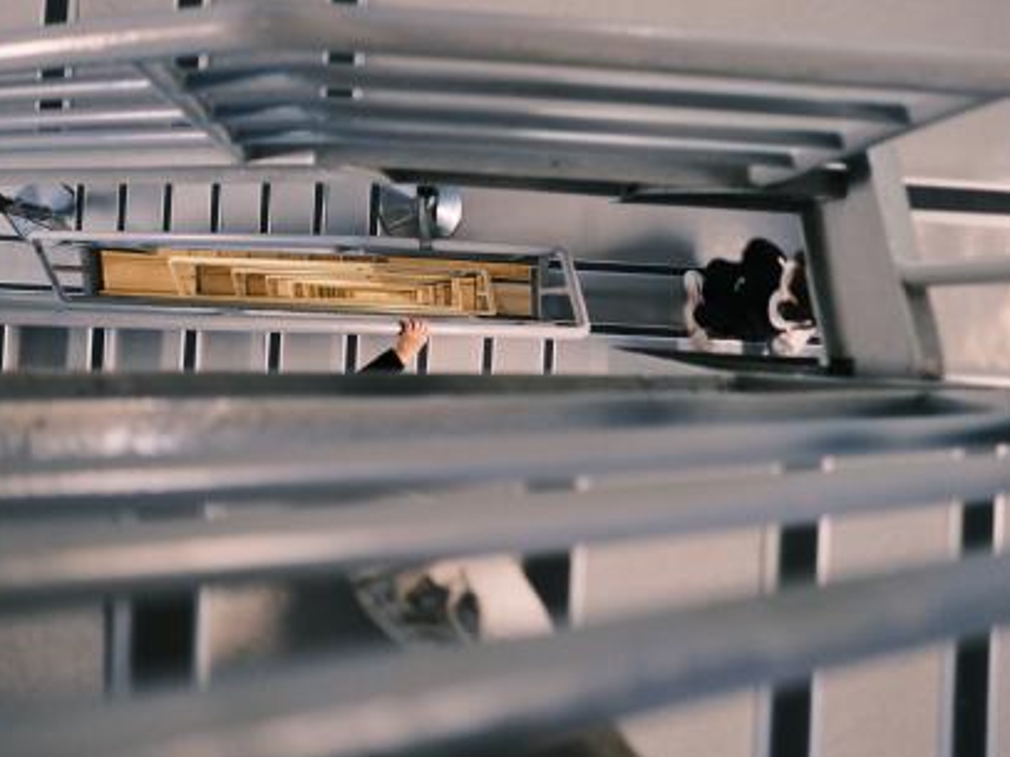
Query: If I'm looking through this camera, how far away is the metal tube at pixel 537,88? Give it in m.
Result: ~1.518 m.
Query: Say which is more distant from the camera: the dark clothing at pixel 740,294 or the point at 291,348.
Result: The point at 291,348.
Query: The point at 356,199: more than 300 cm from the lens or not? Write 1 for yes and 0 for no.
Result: 1
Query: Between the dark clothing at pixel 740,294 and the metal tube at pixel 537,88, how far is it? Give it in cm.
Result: ~197.4 cm.
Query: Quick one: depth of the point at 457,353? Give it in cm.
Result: ~382.7 cm.
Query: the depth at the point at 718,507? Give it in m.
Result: ~1.094 m.
